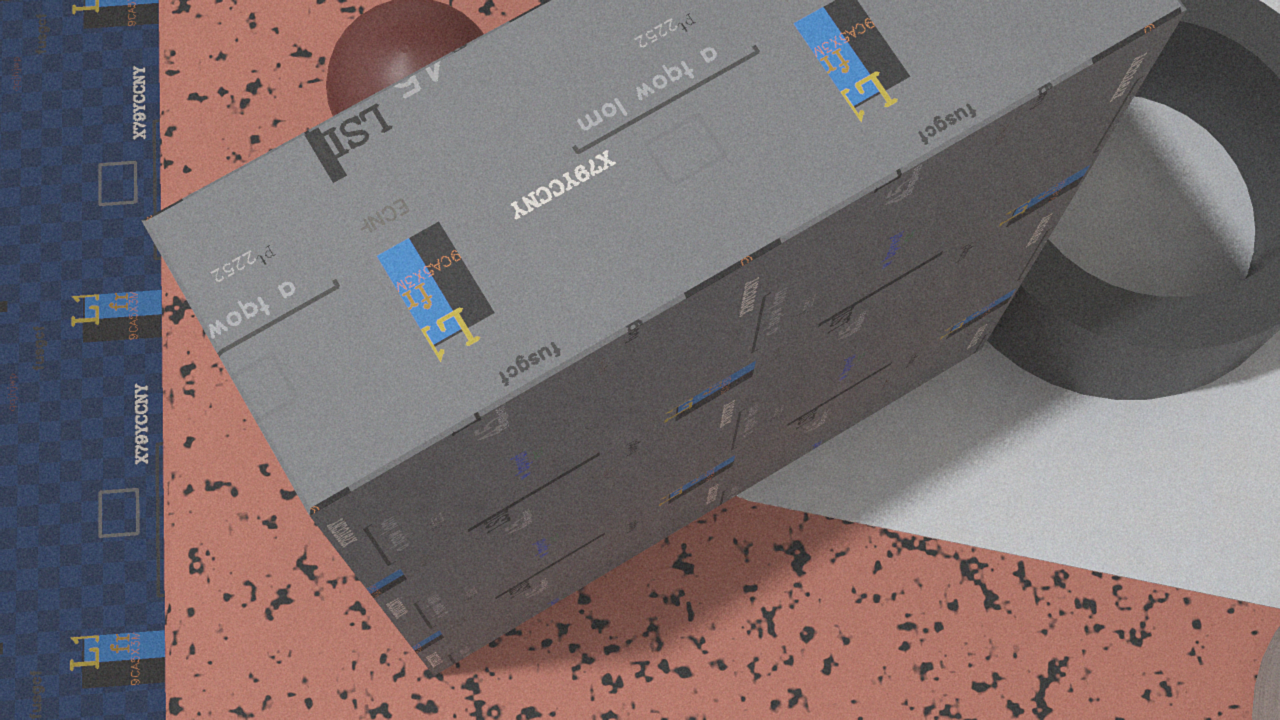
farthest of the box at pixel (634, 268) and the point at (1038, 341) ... the point at (1038, 341)
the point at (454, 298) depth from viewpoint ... 32.1 centimeters
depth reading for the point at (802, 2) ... 33.6 centimeters
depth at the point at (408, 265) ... 32.3 centimeters
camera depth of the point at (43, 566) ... 147.0 centimeters
